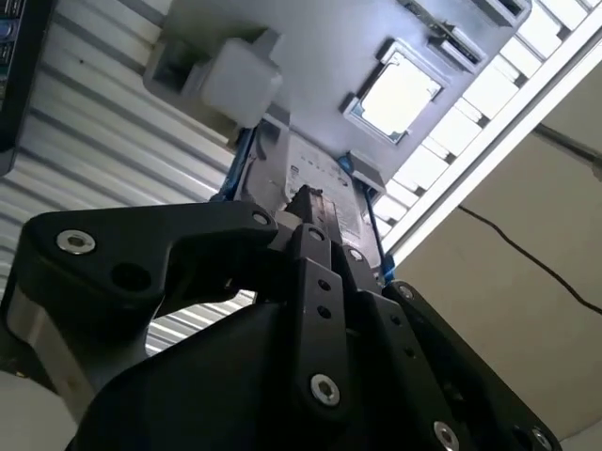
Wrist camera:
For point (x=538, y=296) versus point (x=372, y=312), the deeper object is point (x=538, y=296).
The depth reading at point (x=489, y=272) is 58.6 in.
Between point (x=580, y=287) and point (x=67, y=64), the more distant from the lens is point (x=580, y=287).
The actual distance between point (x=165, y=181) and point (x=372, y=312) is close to 11.6 in.
